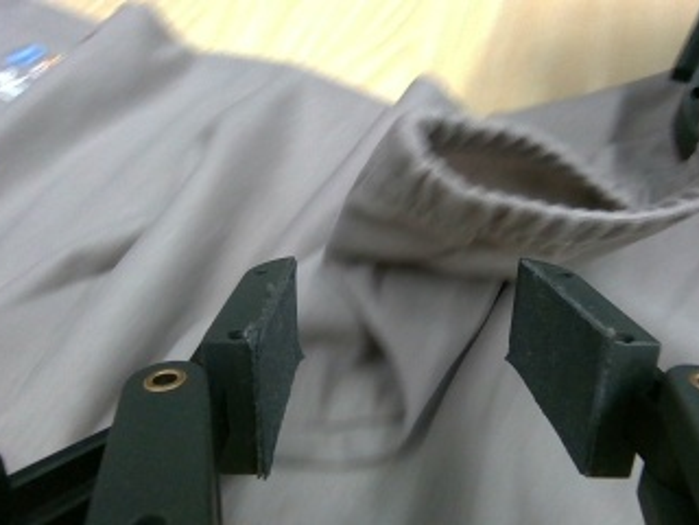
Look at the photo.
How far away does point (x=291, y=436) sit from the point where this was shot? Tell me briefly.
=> 0.143 m, roughly.
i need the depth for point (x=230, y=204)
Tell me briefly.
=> About 0.199 m.
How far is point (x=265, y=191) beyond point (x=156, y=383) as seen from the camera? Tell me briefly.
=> by 0.134 m
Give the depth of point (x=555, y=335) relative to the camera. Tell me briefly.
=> About 0.082 m from the camera.
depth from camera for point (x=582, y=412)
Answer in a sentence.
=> Point (x=582, y=412) sits about 0.074 m away.
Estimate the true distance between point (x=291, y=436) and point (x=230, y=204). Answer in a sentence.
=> The distance is about 0.100 m.
